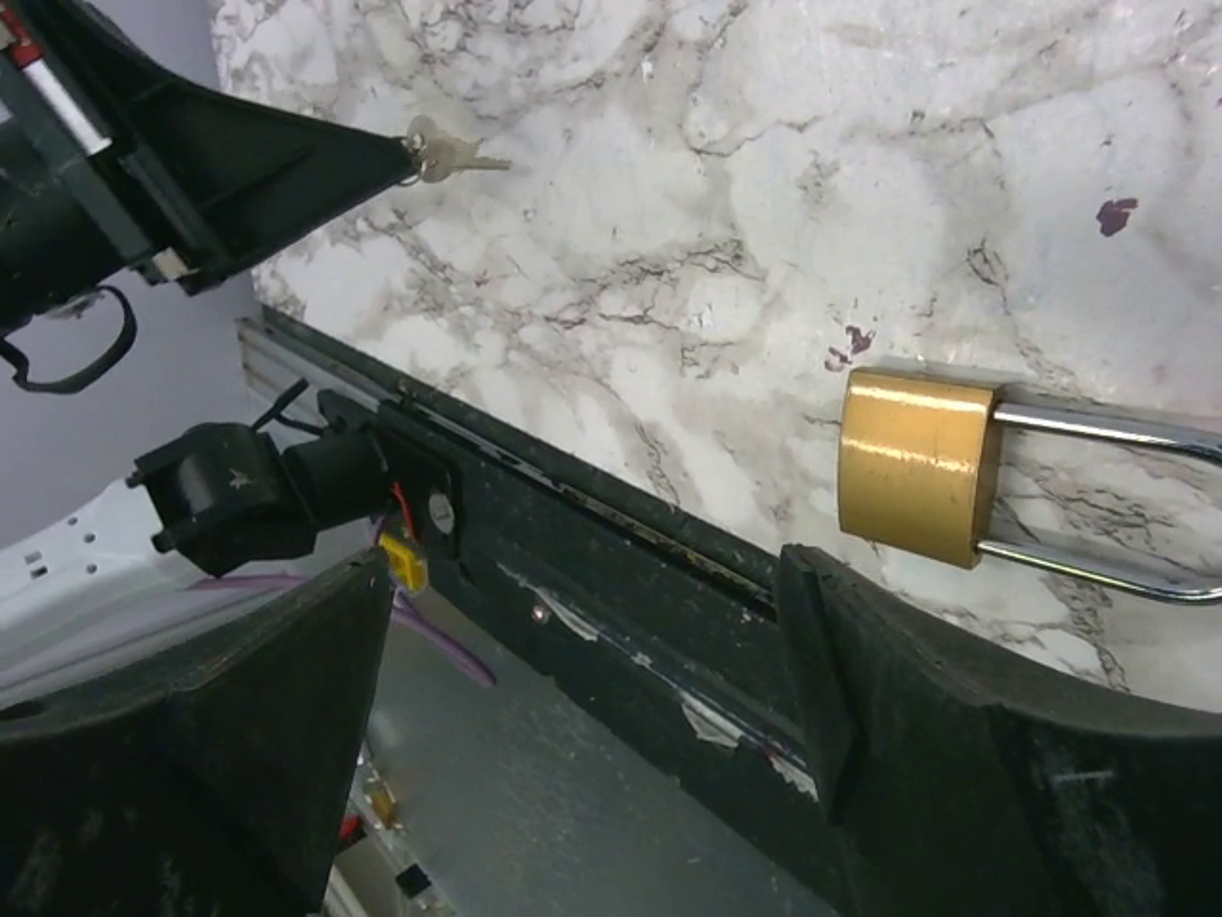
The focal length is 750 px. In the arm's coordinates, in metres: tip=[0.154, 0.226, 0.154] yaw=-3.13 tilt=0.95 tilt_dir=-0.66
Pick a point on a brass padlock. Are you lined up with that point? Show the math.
Brass padlock: at (919, 434)
Spot straight below the gripper: (900, 432)
Error right in the picture ≈ 0.006 m
Error up in the picture ≈ 0.000 m
Picture right, in the arm's axes = (cos(yaw), sin(yaw)) = (cos(-3.13), sin(-3.13)) = (-1.000, -0.012)
Picture up, in the arm's axes = (-sin(yaw), cos(yaw)) = (0.012, -1.000)
Move = error right × picture right + error up × picture up = 0.006 × (-1.000, -0.012) + 0.000 × (0.012, -1.000) = (-0.006, 0.000) m
Goal = tip + move = (0.154, 0.226) + (-0.006, 0.000) = (0.148, 0.226) m
Length of the move = √((-0.006)² + 0.000²) = 0.006 m
Lined up (within 0.02 m)? 0.006 < 0.02, so yes
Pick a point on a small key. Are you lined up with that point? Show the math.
Small key: at (447, 153)
Spot straight below the gripper: (900, 432)
Error right in the picture ≈ -0.184 m
Error up in the picture ≈ 0.087 m
Picture right, in the arm's axes = (cos(yaw), sin(yaw)) = (cos(-3.13), sin(-3.13)) = (-1.000, -0.012)
Picture up, in the arm's axes = (-sin(yaw), cos(yaw)) = (0.012, -1.000)
Move = error right × picture right + error up × picture up = -0.184 × (-1.000, -0.012) + 0.087 × (0.012, -1.000) = (0.185, -0.085) m
Goal = tip + move = (0.154, 0.226) + (0.185, -0.085) = (0.339, 0.141) m
Length of the move = √(0.185² + (-0.085)²) = 0.204 m
Lined up (within 0.02 m)? 0.204 ≥ 0.02, so no
